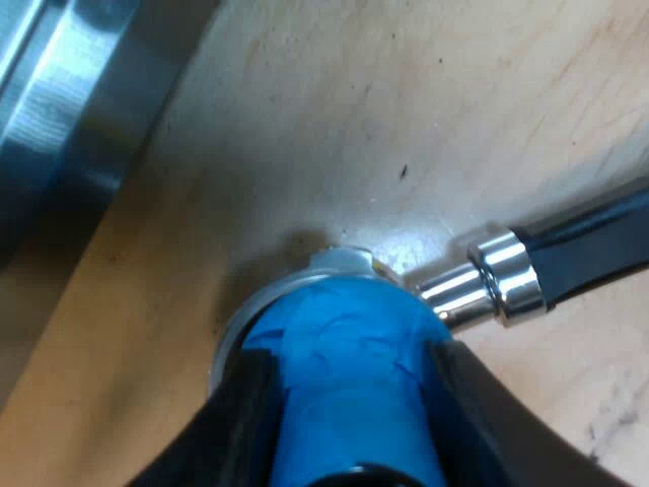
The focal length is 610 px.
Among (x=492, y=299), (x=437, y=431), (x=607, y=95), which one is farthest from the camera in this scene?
(x=607, y=95)

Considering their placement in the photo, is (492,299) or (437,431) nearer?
(437,431)

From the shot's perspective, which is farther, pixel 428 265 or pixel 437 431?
pixel 428 265

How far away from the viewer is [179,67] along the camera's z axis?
0.570 feet

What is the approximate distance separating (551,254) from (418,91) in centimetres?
6.0

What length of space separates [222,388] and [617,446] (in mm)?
144

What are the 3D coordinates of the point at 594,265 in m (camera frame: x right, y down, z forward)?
(0.068, 0.002, 0.160)

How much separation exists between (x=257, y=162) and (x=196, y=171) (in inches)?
0.69

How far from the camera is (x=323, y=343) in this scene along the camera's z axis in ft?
0.378

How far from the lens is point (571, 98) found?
18.3 centimetres

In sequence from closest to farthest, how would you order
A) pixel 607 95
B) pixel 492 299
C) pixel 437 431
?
pixel 437 431, pixel 492 299, pixel 607 95

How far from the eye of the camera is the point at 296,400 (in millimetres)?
101

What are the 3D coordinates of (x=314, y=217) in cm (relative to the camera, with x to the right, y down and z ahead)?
(-0.5, -1.2, 17.9)

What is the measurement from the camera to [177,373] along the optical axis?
17.9 centimetres

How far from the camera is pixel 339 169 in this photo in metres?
0.179

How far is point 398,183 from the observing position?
0.593 feet

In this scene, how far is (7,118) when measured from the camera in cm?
11.9

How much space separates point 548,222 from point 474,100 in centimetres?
4.2

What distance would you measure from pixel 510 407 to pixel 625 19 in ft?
0.473

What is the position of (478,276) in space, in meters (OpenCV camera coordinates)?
(0.039, 0.005, 0.164)

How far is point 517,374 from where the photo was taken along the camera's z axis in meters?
0.187

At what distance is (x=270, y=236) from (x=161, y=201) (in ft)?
0.106
